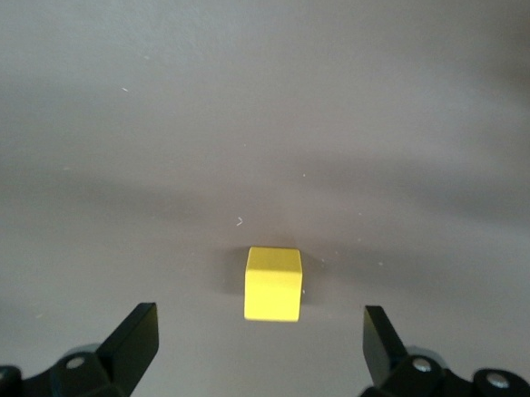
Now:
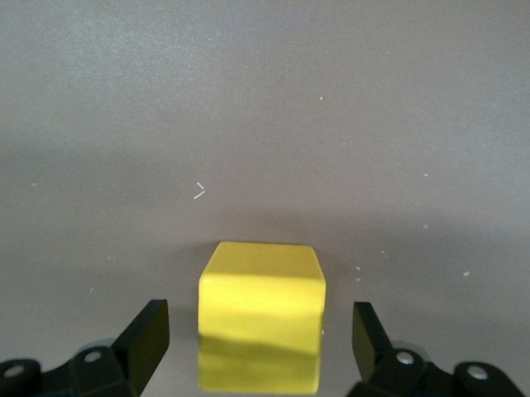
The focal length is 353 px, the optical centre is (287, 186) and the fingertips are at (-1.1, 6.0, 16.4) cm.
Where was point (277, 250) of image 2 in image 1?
[280, 253]
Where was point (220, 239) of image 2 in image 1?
[251, 245]
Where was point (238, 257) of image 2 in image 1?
[261, 258]
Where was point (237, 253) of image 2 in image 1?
[260, 255]
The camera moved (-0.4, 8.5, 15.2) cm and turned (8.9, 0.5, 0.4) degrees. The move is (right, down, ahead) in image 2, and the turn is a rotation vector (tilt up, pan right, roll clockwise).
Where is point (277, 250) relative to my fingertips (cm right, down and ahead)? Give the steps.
Match in image 1: (280, 253)
Lens distortion: small
Without the rotation = (280, 253) rotated by (-8.9, -0.5, -0.4) degrees = (277, 312)
Shift in y = 312 − 250 = 62 px
Pixels from centre = 312 − 186 = 126 px
Depth = (focal length × move down − pixels from centre × move ahead) / shift = (353 × 8.5 − 126 × 15.2) / 62 = (3000.5 − 1915.2) / 62 = 1085.3 / 62 = 17.5 cm
Right of the camera = (x − centre x) × depth / focal length = (277 − 287) × 17.5 / 353 = -0.5 cm
Down from the camera = (y − centre y) × depth / focal length = (250 − 186) × 17.5 / 353 = 3.2 cm
Offset = (right, down, depth) − fingertips = (-0.5, 3.2, 17.5) − (-1.1, 6.0, 16.4) = (0.6, -2.8, 1.1) cm
Between the fingers? no
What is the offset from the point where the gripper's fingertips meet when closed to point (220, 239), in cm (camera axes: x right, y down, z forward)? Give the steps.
Match in image 1: (251, 245)
Lens distortion: small
Without the rotation = (251, 245) rotated by (-8.9, -0.5, -0.4) degrees = (247, 304)
Shift in y = 304 − 239 = 65 px
Pixels from centre = 304 − 186 = 118 px
Depth = (focal length × move down − pixels from centre × move ahead) / shift = (353 × 8.5 − 118 × 15.2) / 65 = (3000.5 − 1793.6) / 65 = 1206.9 / 65 = 18.6 cm
Right of the camera = (x − centre x) × depth / focal length = (220 − 287) × 18.6 / 353 = -3.5 cm
Down from the camera = (y − centre y) × depth / focal length = (239 − 186) × 18.6 / 353 = 2.8 cm
Offset = (right, down, depth) − fingertips = (-3.5, 2.8, 18.6) − (-1.1, 6.0, 16.4) = (-2.4, -3.2, 2.2) cm
Between the fingers? no
